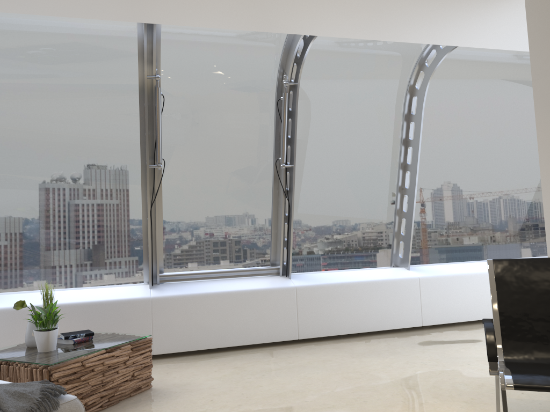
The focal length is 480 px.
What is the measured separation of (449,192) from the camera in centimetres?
616

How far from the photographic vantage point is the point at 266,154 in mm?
5398

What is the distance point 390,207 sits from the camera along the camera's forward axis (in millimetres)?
5965

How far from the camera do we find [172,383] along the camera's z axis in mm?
3955

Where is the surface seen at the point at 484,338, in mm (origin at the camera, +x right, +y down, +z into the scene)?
(2216, 1408, 5046)

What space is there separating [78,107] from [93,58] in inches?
20.4

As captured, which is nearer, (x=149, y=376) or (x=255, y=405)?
(x=255, y=405)

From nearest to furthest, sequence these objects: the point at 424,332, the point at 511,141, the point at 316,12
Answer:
1. the point at 316,12
2. the point at 424,332
3. the point at 511,141

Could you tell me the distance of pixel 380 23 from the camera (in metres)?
3.97

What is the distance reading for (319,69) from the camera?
5.25 metres

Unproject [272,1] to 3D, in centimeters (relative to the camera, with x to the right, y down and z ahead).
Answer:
(-2, -151, 352)

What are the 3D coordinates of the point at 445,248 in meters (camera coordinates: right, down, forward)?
(2.26, 0.56, 6.31)

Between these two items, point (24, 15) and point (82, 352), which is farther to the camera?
point (24, 15)

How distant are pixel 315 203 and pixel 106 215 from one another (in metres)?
2.36

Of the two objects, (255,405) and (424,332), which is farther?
(424,332)

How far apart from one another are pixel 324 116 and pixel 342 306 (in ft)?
7.15

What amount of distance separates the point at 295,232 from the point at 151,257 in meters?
1.68

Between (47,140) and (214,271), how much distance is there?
7.17ft

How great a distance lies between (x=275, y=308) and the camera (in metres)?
5.16

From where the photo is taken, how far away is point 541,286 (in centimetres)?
284

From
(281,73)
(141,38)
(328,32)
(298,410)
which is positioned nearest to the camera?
(298,410)

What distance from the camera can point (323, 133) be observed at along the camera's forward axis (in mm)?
5530

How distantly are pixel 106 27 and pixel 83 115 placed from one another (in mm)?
916
